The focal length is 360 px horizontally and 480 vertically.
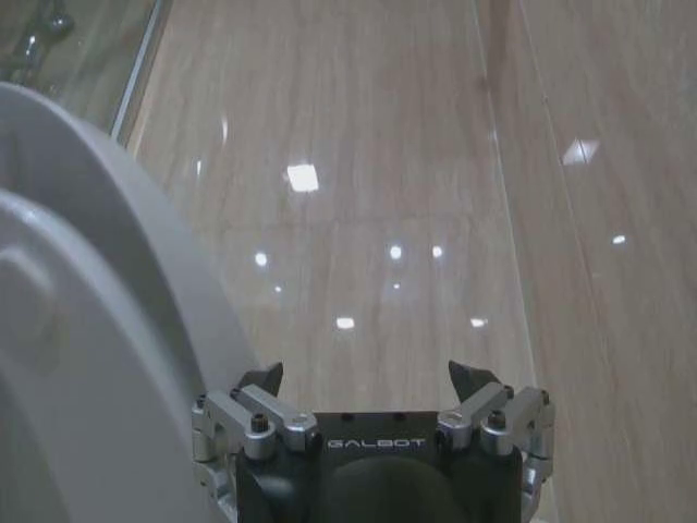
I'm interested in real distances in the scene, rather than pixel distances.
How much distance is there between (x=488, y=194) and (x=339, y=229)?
35.0cm

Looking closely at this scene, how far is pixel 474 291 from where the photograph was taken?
0.730 m

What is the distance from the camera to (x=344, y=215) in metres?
0.859

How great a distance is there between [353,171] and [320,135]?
13.9 cm

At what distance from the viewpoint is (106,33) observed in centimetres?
109.0

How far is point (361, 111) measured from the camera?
979 millimetres

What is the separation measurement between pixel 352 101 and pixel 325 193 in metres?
0.241

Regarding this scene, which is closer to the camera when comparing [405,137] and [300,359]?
[300,359]

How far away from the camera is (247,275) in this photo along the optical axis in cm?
83.2

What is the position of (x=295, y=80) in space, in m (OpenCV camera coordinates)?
(-0.175, -0.421, 1.065)

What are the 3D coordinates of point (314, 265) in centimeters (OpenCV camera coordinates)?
(-9.1, -0.4, 81.6)

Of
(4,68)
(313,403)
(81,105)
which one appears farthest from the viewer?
(81,105)

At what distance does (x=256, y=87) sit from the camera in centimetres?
107.8

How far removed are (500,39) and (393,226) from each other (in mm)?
412

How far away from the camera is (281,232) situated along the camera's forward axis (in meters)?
0.868

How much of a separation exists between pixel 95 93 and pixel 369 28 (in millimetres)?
831

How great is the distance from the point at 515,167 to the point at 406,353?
1.217 feet

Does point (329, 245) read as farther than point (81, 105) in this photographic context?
No

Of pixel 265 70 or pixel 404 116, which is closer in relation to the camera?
pixel 404 116

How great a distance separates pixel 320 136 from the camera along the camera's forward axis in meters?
0.968

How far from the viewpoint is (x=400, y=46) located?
1.044 meters

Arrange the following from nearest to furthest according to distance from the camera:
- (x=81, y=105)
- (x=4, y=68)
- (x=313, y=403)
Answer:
1. (x=313, y=403)
2. (x=4, y=68)
3. (x=81, y=105)

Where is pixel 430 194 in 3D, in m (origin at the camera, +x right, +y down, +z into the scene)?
(0.181, -0.129, 0.844)
